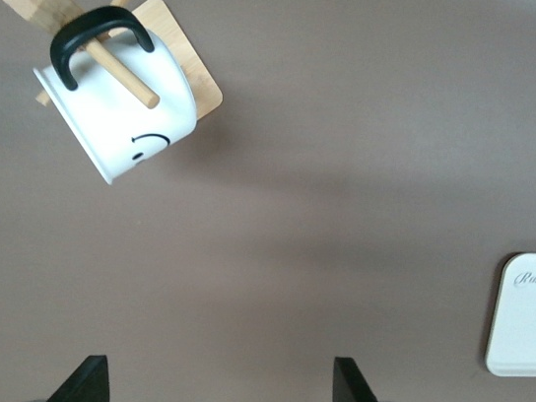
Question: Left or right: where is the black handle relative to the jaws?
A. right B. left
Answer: B.

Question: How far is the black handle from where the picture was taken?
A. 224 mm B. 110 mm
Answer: A.

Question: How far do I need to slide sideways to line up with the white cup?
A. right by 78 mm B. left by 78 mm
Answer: B.

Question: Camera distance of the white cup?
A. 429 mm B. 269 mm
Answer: B.

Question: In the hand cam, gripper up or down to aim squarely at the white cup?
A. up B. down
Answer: A.

